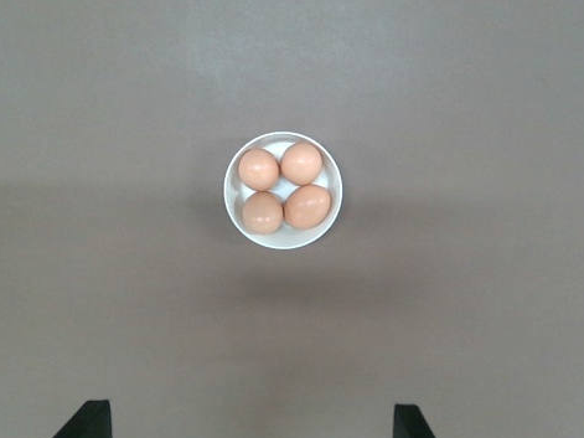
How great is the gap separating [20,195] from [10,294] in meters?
0.124

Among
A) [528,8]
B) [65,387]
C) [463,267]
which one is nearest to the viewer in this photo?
[528,8]

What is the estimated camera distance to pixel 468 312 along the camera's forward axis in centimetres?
55.8

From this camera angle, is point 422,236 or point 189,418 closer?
point 422,236

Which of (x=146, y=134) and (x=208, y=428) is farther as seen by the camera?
(x=208, y=428)

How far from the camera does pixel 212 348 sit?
575mm

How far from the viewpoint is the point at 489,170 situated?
1.712 ft

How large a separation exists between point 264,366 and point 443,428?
239 millimetres

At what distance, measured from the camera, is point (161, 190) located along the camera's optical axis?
53.4 centimetres

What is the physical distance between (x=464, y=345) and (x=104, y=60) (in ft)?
1.692

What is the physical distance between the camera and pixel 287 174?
48.1cm

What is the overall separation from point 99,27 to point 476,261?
478mm

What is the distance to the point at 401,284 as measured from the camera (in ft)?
1.813

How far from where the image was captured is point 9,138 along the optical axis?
52.4cm

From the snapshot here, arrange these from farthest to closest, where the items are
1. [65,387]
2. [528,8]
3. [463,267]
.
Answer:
[65,387] → [463,267] → [528,8]

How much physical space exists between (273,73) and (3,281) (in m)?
0.399

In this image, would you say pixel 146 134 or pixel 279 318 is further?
pixel 279 318

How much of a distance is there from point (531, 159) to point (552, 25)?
0.134m

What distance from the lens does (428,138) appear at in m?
0.516

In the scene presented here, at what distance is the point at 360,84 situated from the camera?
505 mm

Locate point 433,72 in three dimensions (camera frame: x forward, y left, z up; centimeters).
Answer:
(50.1, -14.6, 15.1)

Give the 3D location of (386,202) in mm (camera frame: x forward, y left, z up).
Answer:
(532, -104, 17)

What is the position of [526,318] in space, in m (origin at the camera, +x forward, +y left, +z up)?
(0.558, -0.275, -0.117)
